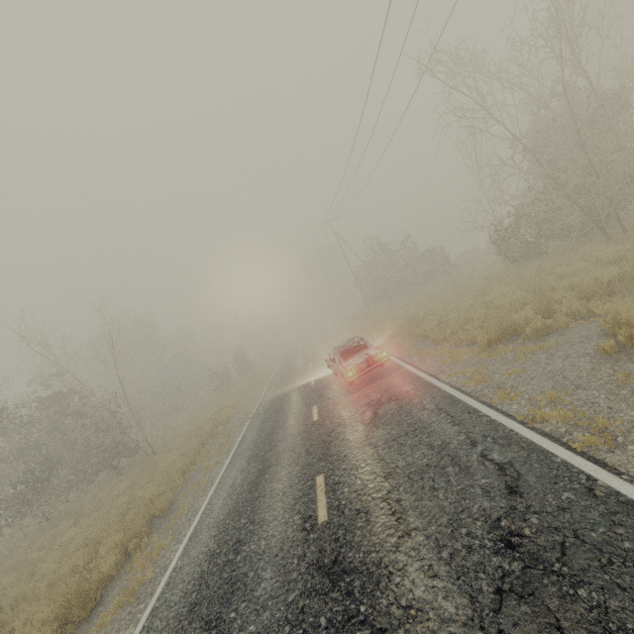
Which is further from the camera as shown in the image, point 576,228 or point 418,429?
point 576,228

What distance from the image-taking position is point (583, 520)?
337 cm

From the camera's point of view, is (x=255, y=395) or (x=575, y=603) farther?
(x=255, y=395)

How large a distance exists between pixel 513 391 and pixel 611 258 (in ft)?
25.5

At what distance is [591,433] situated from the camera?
4633 millimetres

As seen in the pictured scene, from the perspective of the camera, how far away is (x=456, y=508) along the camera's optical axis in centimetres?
429

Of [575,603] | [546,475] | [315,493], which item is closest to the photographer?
[575,603]

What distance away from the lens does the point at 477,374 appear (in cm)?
770

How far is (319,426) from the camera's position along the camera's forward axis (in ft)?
31.6

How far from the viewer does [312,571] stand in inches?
176

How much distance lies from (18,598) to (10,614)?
4.62 ft

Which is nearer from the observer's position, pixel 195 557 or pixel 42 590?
pixel 195 557

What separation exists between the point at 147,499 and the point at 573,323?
48.3ft

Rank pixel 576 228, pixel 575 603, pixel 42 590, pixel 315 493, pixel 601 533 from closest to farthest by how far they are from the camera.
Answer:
pixel 575 603 < pixel 601 533 < pixel 315 493 < pixel 42 590 < pixel 576 228

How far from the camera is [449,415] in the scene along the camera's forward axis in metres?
6.69

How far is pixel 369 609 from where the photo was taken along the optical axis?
3545mm

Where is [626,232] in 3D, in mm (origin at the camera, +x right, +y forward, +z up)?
(11940, 12227, 3267)

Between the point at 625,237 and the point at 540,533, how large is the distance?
14.0 metres

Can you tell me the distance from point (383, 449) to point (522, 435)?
8.46 ft

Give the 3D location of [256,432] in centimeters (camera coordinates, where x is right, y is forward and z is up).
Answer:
(-246, 1281, -466)

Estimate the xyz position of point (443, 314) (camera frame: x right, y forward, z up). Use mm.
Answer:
(6117, 15352, 120)

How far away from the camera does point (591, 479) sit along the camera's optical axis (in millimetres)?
3791
